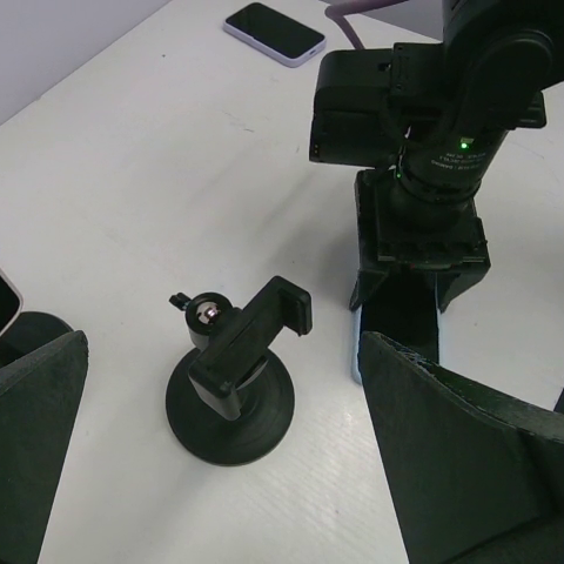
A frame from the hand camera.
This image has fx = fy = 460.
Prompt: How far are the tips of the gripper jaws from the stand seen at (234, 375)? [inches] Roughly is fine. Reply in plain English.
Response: From the end effector fingertips to the stand seen at (234, 375) it is 3 inches.

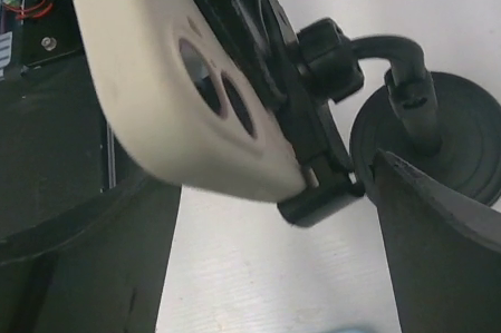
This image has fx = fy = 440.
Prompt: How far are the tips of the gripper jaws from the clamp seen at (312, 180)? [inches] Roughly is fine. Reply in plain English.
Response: From the end effector fingertips to the clamp seen at (312, 180) it is 1 inch.

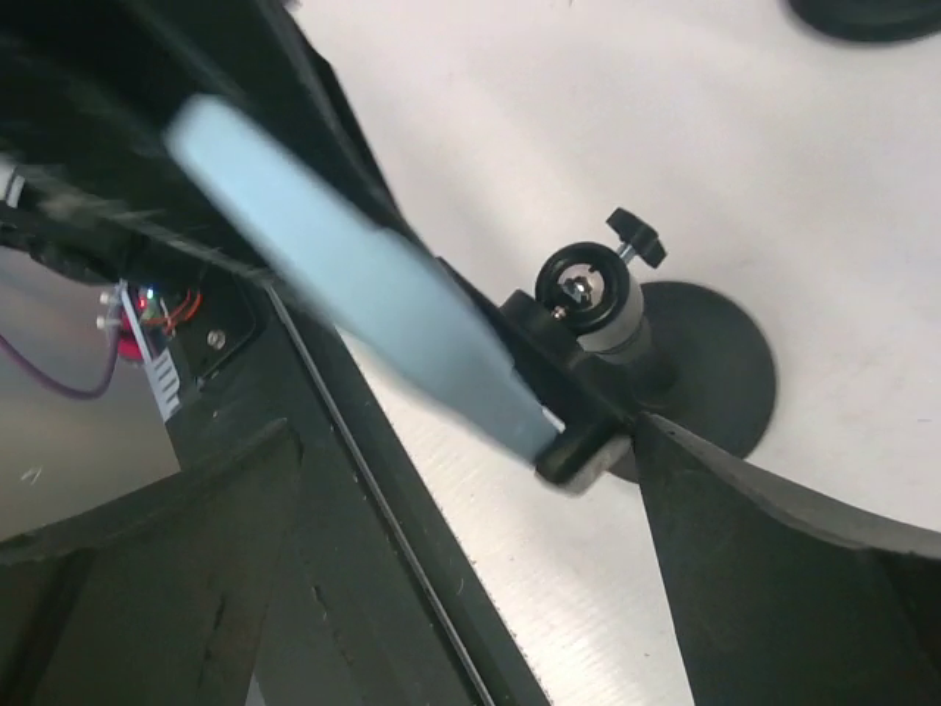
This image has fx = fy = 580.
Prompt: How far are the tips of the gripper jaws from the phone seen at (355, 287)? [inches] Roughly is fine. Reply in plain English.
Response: From the end effector fingertips to the phone seen at (355, 287) it is 3 inches.

